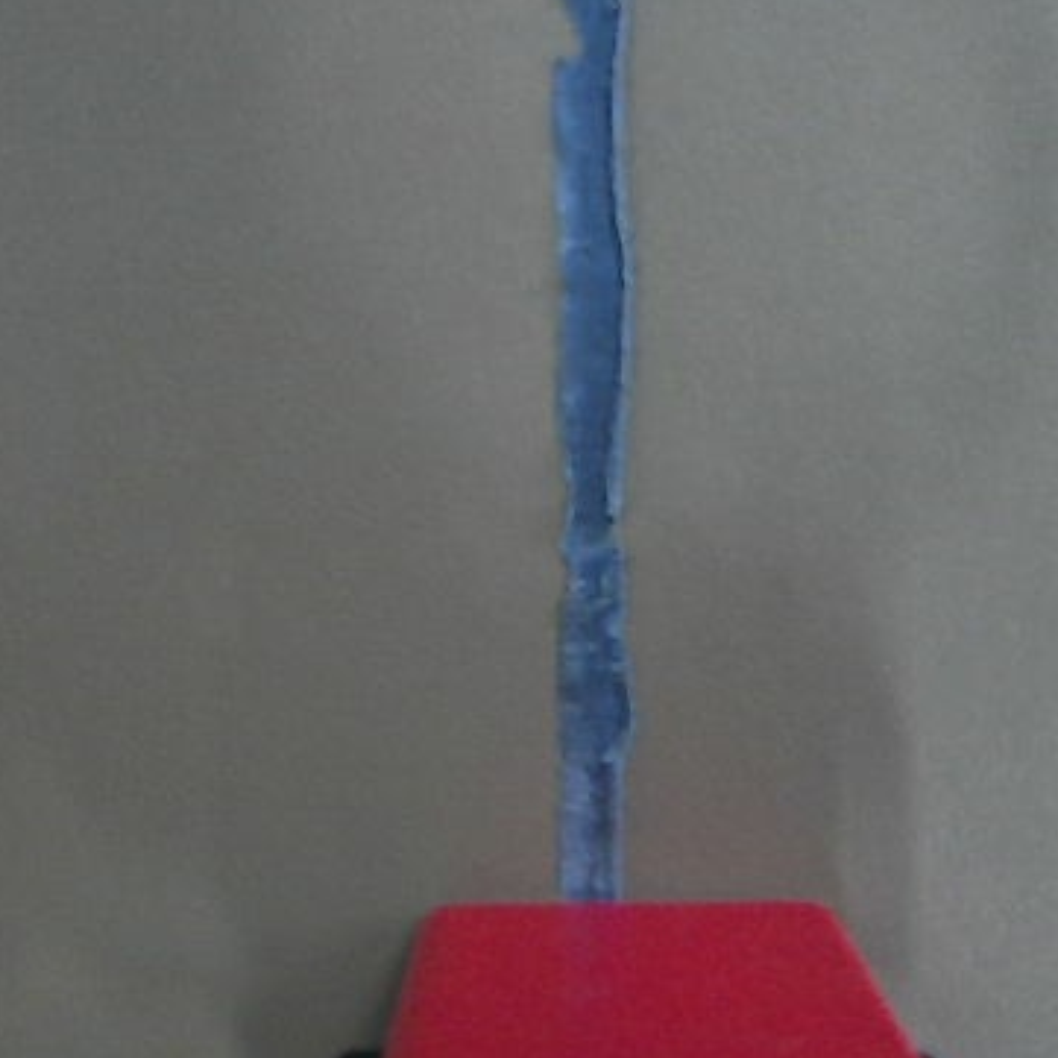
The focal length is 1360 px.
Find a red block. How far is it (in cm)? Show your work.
Pixel: (631, 992)
Endpoints: (402, 994), (880, 994)
Apparent size = 880 - 402 = 478 px
True size ≈ 4.8 cm
Distance = focal length × true size / apparent size = 1360 × 4.8 / 478 = 13.7 cm
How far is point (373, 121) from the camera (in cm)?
16.3
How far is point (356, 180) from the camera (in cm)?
16.3
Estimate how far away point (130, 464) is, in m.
0.16
